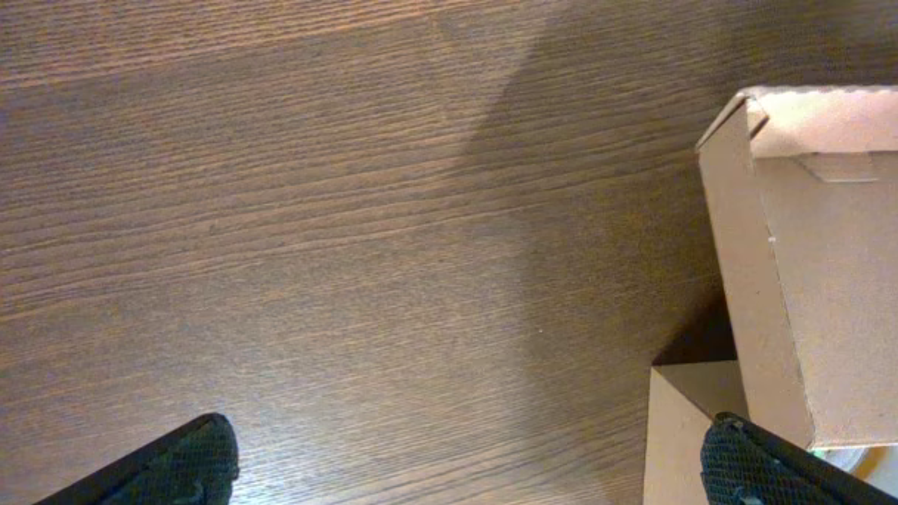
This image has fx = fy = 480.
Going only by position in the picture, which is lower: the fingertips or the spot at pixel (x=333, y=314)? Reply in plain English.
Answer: The fingertips are lower in the picture.
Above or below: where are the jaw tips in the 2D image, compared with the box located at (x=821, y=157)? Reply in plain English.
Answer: The jaw tips appear below the box located at (x=821, y=157) in the 2D image.
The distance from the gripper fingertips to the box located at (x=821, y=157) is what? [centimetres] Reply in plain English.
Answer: The gap is 22.8 centimeters.
